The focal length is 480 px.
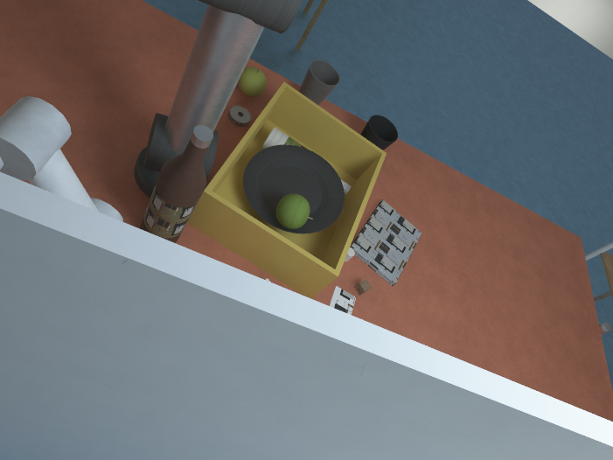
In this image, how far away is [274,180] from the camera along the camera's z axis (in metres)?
1.08

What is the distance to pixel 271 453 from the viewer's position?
0.59 meters

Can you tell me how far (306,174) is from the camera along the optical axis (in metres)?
1.12

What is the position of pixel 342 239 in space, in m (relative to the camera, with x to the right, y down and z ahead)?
(0.076, 0.019, 1.025)

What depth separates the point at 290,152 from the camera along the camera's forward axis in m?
1.12

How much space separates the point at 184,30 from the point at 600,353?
1.45m

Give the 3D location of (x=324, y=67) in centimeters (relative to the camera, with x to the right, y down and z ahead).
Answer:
(4.8, -42.8, 127.2)

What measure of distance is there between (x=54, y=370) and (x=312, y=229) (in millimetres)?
637

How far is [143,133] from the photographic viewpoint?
1032 millimetres

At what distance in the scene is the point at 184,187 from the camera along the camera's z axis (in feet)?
2.53

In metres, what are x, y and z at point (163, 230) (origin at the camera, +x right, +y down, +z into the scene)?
(-0.256, 0.001, 0.867)

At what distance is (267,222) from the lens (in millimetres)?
1061

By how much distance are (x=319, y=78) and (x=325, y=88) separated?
84mm

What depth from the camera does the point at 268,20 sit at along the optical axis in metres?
0.62

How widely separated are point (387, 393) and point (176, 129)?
628 millimetres

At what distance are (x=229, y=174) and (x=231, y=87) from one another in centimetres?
34.2

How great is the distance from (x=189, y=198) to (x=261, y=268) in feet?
0.87

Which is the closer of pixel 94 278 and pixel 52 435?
pixel 94 278

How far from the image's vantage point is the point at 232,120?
115.8cm
